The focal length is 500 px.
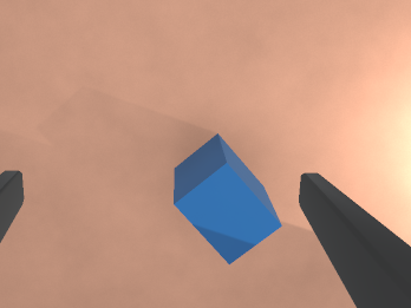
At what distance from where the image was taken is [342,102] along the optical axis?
33.2 centimetres

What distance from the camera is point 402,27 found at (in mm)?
319

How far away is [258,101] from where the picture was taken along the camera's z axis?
32.8cm

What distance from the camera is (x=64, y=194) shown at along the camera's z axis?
0.341 meters

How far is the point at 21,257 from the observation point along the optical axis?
1.161 feet

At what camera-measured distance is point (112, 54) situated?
31.3cm

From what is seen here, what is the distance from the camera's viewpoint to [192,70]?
1.048 ft

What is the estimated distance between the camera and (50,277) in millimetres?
360

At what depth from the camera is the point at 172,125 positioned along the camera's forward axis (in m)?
0.330
